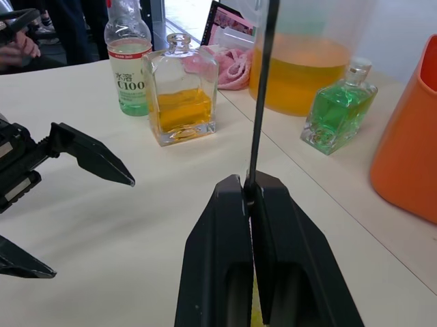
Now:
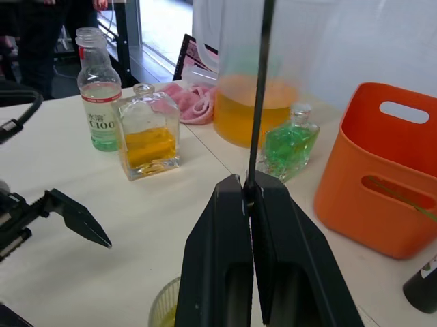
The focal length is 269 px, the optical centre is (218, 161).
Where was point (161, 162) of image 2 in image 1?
[194, 127]
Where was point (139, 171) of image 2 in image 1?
[171, 136]
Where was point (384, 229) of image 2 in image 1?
out of view
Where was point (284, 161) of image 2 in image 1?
[333, 128]
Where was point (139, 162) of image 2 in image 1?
[171, 126]
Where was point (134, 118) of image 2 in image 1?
[167, 75]
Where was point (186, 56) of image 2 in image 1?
[214, 24]
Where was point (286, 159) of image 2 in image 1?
[335, 125]
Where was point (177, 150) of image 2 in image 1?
[213, 114]
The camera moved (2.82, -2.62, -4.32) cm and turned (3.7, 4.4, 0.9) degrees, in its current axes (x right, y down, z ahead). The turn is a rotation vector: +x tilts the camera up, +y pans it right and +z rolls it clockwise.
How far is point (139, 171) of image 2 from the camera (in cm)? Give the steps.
Same point in image 1: (171, 136)
Lens distortion: small
With the camera's turn undone = (171, 136) rotated by (-3.7, -4.4, -0.9) degrees = (149, 154)
Shift in y = 154 - 171 = -17 px
Pixels from centre = 154 - 161 = -7 px
Depth = (focal length * move down - pixels from centre * move ahead) / shift = (269 * (-2.62) - (-7) * (-4.32)) / (-17) = (-704.78 - 30.24) / (-17) = -735.02 / (-17) = 43.2 cm
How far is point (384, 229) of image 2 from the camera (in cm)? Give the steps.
Same point in image 1: out of view, so can't triangulate
Estimated depth ≈ 33.3 cm
